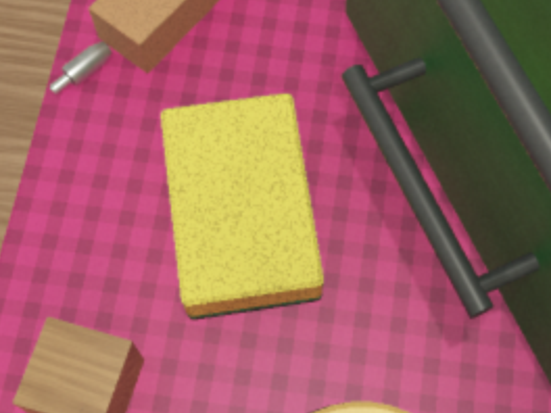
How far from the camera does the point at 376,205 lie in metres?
0.475

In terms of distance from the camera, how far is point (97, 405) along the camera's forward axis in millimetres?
404

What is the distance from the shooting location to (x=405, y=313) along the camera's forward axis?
17.90 inches

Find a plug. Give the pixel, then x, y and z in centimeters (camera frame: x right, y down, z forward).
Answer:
(82,65), at (-9.9, -7.2, 49.3)

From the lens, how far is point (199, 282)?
432mm

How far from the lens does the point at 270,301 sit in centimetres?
44.4

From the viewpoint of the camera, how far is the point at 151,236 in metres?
0.471

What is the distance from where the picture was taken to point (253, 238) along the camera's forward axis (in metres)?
0.439
